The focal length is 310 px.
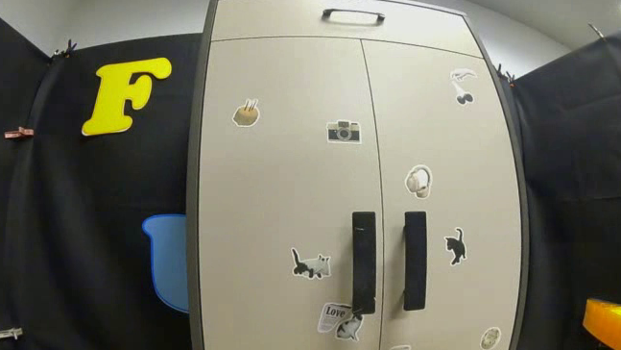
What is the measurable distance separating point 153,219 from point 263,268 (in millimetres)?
492

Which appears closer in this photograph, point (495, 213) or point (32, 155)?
point (495, 213)

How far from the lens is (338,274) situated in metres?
0.383

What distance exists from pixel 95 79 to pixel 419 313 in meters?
1.118

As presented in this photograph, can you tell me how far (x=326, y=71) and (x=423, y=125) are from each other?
0.563 feet

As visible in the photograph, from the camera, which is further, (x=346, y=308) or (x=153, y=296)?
(x=153, y=296)

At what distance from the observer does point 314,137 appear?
0.423m

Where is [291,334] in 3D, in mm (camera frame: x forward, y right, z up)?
(361, -22, -241)

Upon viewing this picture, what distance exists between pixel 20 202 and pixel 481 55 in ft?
4.018

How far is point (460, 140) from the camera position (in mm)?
444

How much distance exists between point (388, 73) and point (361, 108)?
0.092 meters

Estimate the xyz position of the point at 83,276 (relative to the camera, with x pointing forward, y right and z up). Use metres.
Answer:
(0.637, -0.627, -0.295)

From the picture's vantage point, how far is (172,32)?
883 mm

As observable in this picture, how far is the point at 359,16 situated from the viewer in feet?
1.616

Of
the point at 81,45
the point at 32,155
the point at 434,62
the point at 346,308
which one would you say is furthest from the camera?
the point at 81,45

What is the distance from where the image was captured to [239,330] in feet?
1.163

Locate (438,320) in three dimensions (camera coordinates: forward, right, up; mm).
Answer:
(380, 197, -233)

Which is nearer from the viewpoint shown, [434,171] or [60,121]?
[434,171]

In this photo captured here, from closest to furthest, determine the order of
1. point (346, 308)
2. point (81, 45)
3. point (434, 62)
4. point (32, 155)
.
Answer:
point (346, 308), point (434, 62), point (32, 155), point (81, 45)

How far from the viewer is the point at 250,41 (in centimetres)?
46.0

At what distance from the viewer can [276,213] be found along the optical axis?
15.49 inches

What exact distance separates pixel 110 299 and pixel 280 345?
600 millimetres

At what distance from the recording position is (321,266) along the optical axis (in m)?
0.384
